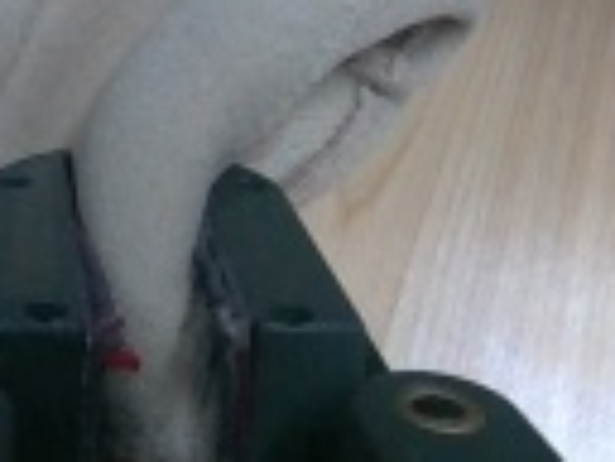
Q: What is the distance between the camera and the point at (117, 185), in mm? Answer in a sentence.
A: I'd estimate 101mm.
Q: Find the distance between the point at (521, 113) and the point at (31, 122). Measure in mm. Tell me briefly.
A: Close to 104mm.
Q: What depth would a depth sensor at the camera report for the point at (506, 69), in mm? Answer in a sentence.
A: Its depth is about 221mm.
Q: How far is it from the point at (117, 185) over to the point at (463, 363), in mm? Tell me briefly.
A: Looks like 102mm.
Q: Give the depth of the point at (463, 363) relative to the camera. Measure in mm. Tell me briefly.
A: About 189mm.
Q: Say whether the point at (521, 113) is located less than 110mm from the camera that shot this. True or false?
A: False
Q: The point at (506, 69) and the point at (583, 300): distance, in mm? Answer in a sentence.
A: The distance is about 49mm.
Q: checking depth order, the point at (583, 300) or the point at (31, 122) nearer the camera? Tell me briefly.
A: Going with the point at (31, 122).
